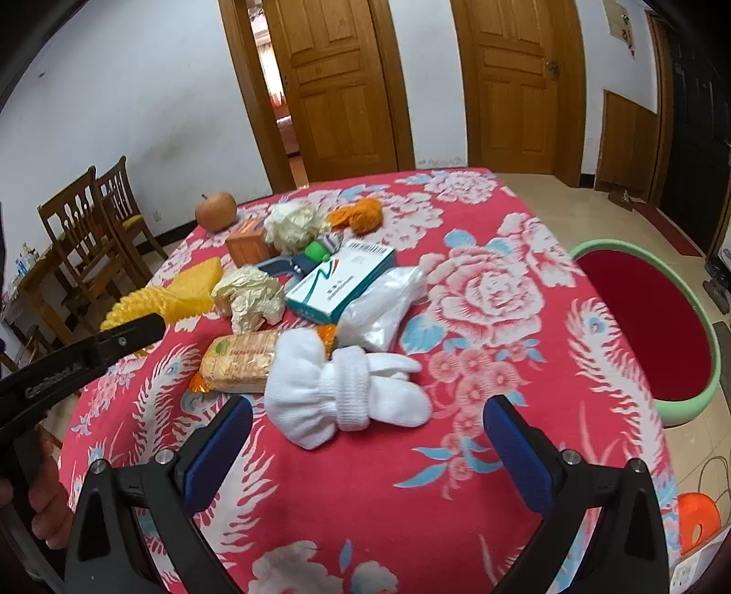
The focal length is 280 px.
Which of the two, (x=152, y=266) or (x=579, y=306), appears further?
(x=152, y=266)

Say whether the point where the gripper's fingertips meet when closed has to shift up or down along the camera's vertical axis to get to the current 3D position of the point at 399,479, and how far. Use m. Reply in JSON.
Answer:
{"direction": "down", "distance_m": 0.046}

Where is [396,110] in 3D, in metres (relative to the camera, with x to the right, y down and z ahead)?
(0.179, -1.246, 1.350)

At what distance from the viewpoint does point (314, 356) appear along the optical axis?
0.455 feet

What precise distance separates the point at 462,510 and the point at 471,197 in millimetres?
350

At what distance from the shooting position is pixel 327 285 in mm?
211

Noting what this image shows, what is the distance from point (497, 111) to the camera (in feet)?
4.684

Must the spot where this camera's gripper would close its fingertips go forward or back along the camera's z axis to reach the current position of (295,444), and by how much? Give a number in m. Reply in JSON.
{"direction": "forward", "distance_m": 0.019}

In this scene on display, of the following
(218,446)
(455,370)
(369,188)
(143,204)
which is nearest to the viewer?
(218,446)

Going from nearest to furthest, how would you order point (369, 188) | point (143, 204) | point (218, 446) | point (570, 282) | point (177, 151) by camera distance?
point (218, 446)
point (570, 282)
point (369, 188)
point (177, 151)
point (143, 204)

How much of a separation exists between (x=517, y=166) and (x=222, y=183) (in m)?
2.223

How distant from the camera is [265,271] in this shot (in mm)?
263

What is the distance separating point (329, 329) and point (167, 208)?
93.83 inches

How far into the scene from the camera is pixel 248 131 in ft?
4.579

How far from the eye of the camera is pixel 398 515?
0.369 ft

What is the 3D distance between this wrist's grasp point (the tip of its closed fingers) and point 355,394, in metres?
0.007

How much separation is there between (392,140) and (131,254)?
183.7 cm

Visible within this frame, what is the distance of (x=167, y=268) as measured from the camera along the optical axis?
1.165 ft

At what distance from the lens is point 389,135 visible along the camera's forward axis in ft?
5.348

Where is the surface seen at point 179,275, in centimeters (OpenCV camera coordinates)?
(-23.5, -5.3, 29.5)

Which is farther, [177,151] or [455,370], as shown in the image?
[177,151]

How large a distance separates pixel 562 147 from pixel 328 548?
251.7 cm

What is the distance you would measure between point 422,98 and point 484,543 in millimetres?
1861

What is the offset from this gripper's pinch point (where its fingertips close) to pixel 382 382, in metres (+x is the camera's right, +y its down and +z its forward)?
(0.007, -0.004, 0.009)

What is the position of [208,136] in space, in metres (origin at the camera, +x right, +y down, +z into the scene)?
(-1.064, -1.218, 1.377)

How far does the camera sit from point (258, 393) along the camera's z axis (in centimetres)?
17.6

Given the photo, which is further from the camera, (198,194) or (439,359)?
(198,194)
